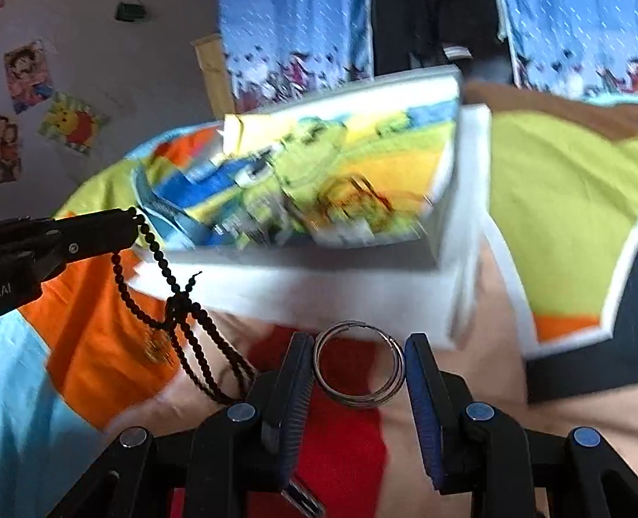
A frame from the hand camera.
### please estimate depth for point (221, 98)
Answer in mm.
It's about 1594 mm away.

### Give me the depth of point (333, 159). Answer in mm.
Looks like 363 mm.

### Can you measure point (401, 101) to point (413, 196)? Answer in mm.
About 165 mm apart.

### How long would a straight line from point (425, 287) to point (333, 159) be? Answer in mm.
Somewhere around 184 mm.

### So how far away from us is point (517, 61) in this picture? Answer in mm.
Roughly 737 mm.

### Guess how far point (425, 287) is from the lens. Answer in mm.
Around 237 mm.

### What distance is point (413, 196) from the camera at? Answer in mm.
It's about 272 mm away.

